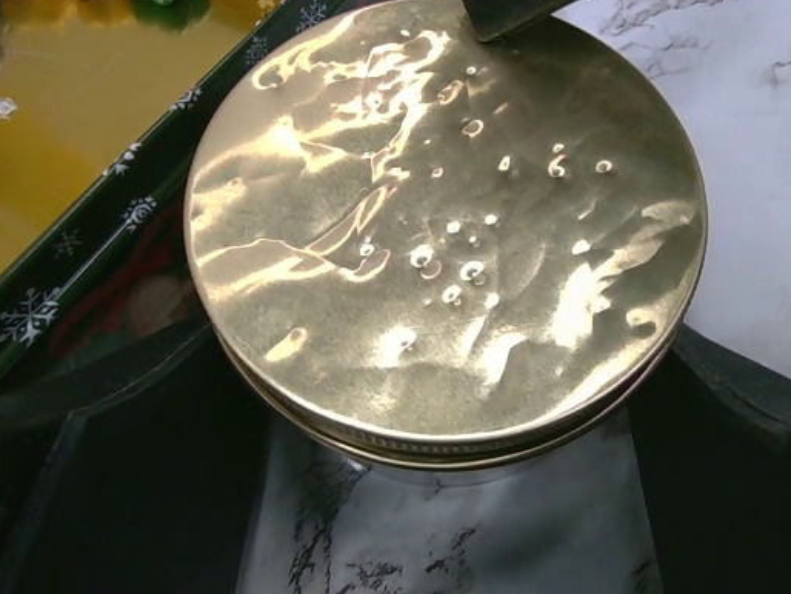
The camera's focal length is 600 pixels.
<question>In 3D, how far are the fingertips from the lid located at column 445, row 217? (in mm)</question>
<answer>~62 mm</answer>
